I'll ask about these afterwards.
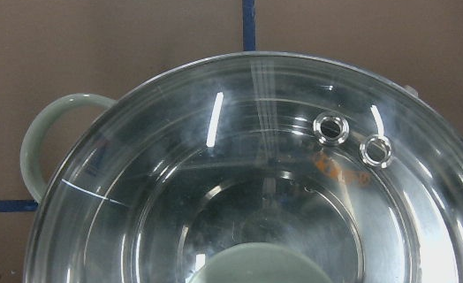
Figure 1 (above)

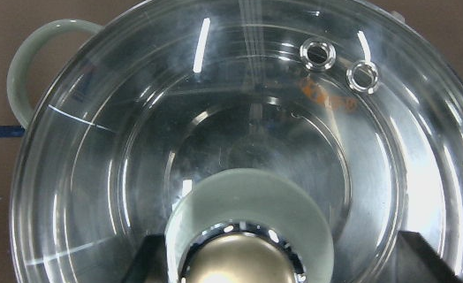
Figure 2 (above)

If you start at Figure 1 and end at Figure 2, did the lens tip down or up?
down

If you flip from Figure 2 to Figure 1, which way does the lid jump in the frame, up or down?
down

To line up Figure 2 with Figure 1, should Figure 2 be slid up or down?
down

